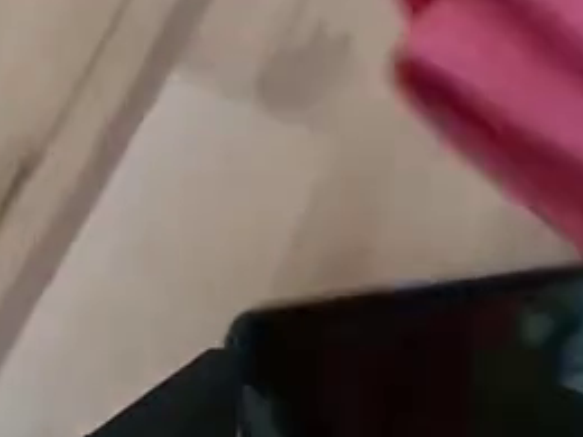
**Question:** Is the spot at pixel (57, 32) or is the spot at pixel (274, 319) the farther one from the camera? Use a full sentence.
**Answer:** Between the spot at pixel (57, 32) and the spot at pixel (274, 319), the more distant from the lens is the spot at pixel (57, 32).

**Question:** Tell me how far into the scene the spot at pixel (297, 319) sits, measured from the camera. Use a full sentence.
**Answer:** The spot at pixel (297, 319) has a depth from the camera of 0.170 meters.

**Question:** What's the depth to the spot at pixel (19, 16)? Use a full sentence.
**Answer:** Relative to the camera, the spot at pixel (19, 16) sits at a depth of 0.196 meters.

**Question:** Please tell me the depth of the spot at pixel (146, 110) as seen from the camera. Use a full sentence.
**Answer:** The scene depth at the spot at pixel (146, 110) is 0.192 meters.

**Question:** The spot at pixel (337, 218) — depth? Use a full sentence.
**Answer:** The camera sees the spot at pixel (337, 218) at a depth of 0.190 meters.

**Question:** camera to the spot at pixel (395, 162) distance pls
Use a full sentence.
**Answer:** Seen from the camera, the spot at pixel (395, 162) lies at a depth of 0.200 meters.

